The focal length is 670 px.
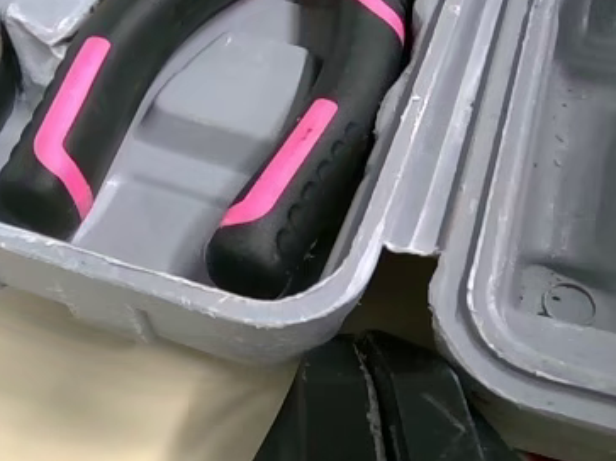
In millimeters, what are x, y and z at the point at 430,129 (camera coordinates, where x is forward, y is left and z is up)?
(91, -16, 13)

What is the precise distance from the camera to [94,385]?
0.095 m

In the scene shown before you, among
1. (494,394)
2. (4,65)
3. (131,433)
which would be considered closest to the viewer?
(494,394)

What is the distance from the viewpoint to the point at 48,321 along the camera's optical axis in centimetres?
10.1

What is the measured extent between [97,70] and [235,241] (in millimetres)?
37

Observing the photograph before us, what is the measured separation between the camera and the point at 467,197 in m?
0.083

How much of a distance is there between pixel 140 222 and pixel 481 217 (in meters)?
0.050

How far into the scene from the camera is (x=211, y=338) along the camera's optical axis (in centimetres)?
8.2

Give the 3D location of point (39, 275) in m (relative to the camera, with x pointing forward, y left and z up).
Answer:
(0.084, 0.034, -0.006)

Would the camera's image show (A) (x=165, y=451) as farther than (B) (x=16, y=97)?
No

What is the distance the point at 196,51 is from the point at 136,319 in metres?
0.055

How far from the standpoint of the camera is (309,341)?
0.081 metres

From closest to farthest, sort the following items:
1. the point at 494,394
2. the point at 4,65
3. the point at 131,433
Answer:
the point at 494,394, the point at 131,433, the point at 4,65

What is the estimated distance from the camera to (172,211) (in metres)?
0.103

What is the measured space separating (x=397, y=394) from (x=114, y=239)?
5.1 centimetres

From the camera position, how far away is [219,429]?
9.0cm

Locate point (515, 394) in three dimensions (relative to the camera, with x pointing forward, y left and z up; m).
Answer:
(0.069, -0.022, -0.017)

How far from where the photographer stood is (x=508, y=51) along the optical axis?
3.99 inches

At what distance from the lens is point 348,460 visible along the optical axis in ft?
0.205

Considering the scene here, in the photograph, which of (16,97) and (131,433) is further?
(16,97)

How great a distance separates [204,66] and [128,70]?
14 millimetres
